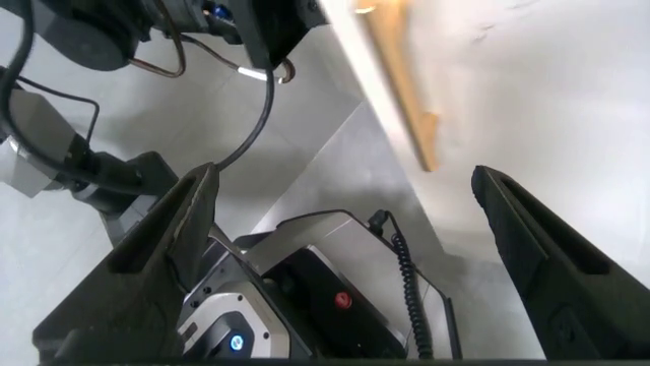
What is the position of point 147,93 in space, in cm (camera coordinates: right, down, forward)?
(-34.3, -16.6, 62.9)

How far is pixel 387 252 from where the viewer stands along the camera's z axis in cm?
64.8

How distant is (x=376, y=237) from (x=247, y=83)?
44.5cm

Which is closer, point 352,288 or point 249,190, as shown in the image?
point 352,288

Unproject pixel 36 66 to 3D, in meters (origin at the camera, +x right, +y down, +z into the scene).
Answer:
(-0.464, -0.179, 0.518)

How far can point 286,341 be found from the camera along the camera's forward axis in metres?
0.432

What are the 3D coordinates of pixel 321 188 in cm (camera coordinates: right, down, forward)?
(-1.0, 2.8, 96.4)

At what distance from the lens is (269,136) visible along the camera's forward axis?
0.862m

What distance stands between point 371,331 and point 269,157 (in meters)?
0.517

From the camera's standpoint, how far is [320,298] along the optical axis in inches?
24.68

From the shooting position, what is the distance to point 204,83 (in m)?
0.685

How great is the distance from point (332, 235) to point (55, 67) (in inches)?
22.13

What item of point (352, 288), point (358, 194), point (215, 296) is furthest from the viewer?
point (358, 194)

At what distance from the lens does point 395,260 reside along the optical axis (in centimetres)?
64.1

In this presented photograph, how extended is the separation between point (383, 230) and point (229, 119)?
43.3cm

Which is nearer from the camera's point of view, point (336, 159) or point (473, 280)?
point (473, 280)

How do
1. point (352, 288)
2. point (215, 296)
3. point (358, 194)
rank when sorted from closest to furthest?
point (215, 296), point (352, 288), point (358, 194)

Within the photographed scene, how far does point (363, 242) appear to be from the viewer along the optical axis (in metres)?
0.655

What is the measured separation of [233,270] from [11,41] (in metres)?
0.504

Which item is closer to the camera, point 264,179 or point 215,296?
point 215,296

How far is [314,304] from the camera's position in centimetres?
62.7

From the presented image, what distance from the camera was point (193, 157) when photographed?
77.0cm

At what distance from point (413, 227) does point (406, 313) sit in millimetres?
255
